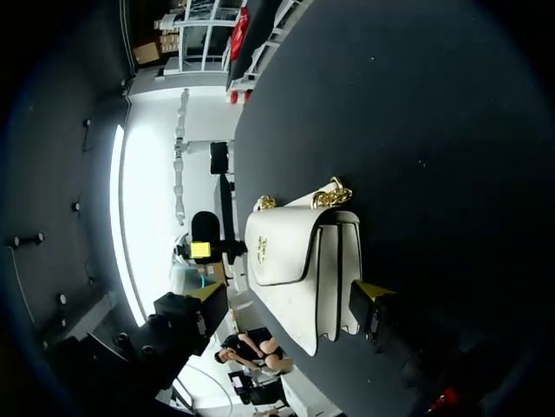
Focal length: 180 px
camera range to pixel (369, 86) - 12 cm
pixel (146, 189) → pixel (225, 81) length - 240 cm
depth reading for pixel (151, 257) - 228 cm
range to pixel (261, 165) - 38 cm
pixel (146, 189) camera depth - 226 cm
